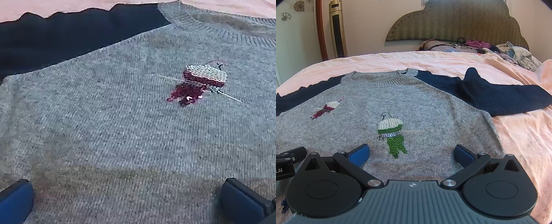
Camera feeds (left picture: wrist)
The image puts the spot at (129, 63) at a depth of 220 millimetres.
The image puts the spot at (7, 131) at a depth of 159 millimetres.
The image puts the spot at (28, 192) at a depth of 123 millimetres.
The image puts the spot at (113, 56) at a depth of 227 millimetres.
